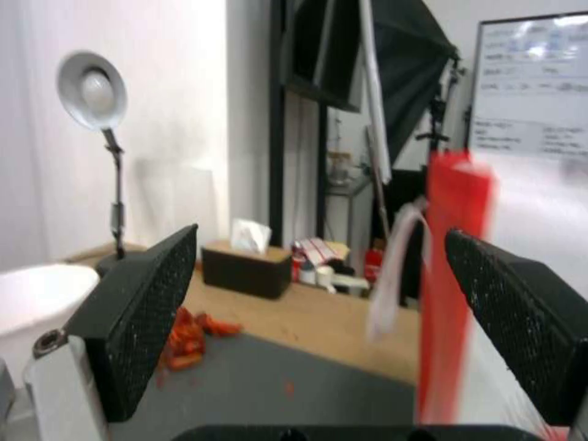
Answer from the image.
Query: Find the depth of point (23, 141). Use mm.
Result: approx. 1100 millimetres
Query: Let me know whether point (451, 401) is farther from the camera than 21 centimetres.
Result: no
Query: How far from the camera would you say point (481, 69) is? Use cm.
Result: approx. 213.5 centimetres
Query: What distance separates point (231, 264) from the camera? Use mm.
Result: approx. 757 millimetres
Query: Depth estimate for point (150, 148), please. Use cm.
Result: approx. 94.5 centimetres
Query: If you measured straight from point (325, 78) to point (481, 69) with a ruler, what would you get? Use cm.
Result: approx. 173.1 centimetres
